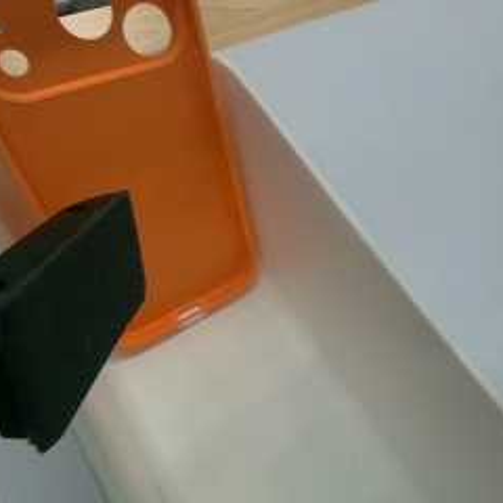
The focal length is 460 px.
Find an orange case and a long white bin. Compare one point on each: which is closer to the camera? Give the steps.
Orange case: pixel (103, 122), depth ≈ 15.9 cm
Long white bin: pixel (313, 399), depth ≈ 20.6 cm
Depths: 15.9 < 20.6
Answer: orange case
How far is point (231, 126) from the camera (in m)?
0.18
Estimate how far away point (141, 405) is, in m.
0.19
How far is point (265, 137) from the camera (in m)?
0.17
